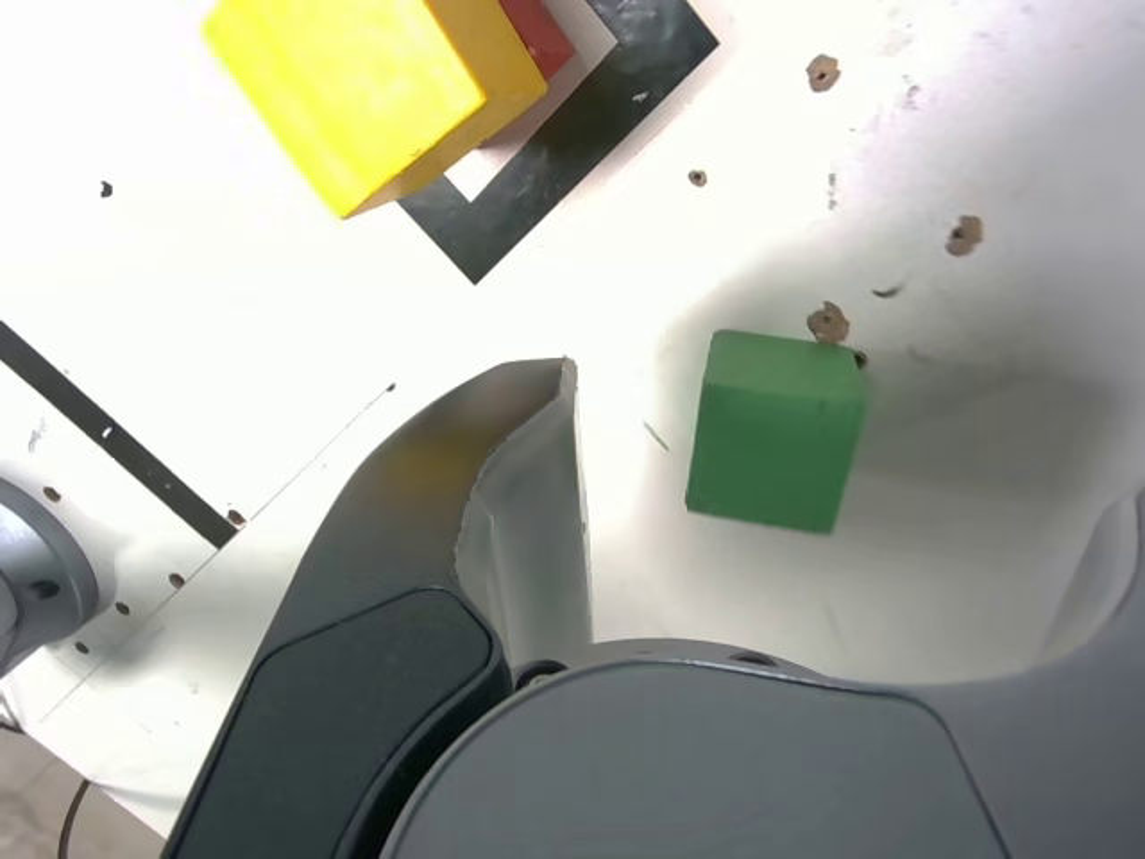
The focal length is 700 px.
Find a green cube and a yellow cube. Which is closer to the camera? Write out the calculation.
Green cube: pixel (775, 432), depth ≈ 17.7 cm
Yellow cube: pixel (358, 90), depth ≈ 12.1 cm
Comparison: 12.1 < 17.7
Answer: yellow cube
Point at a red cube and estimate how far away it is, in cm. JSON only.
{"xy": [541, 33], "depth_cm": 18.3}
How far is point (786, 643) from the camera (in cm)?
25.8
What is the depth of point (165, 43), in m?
0.211
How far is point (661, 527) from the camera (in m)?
0.248
